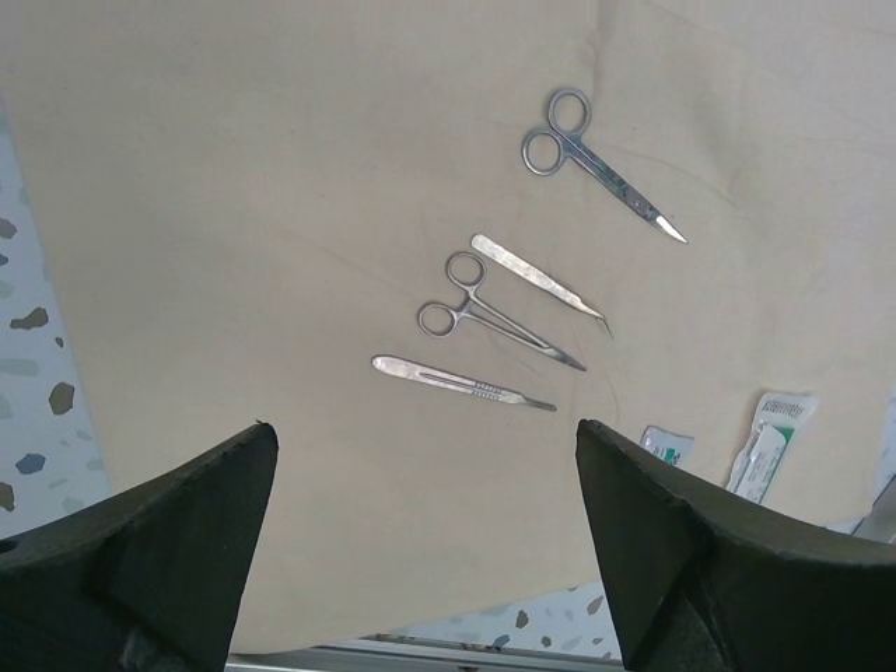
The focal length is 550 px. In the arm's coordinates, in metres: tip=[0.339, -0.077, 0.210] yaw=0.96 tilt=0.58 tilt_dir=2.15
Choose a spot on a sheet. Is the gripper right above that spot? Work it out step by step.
Sheet: pixel (259, 175)
Going straight down, the gripper lands at: (362, 284)
Gap right in the image ≈ -0.053 m
Gap up in the image ≈ 0.063 m
Image right, in the arm's axes = (cos(yaw), sin(yaw)) = (cos(0.96), sin(0.96)) = (0.574, 0.819)
Image up, in the arm's axes = (-sin(yaw), cos(yaw)) = (-0.819, 0.574)
Move = gap right × image right + gap up × image up = -0.053 × (0.574, 0.819) + 0.063 × (-0.819, 0.574) = (-0.082, -0.007) m
New position = tip + move = (0.339, -0.077) + (-0.082, -0.007) = (0.257, -0.084) m
Distance to move = √((-0.082)² + (-0.007)²) = 0.082 m
Lined up (within 0.02 m)? 0.082 ≥ 0.02, so no
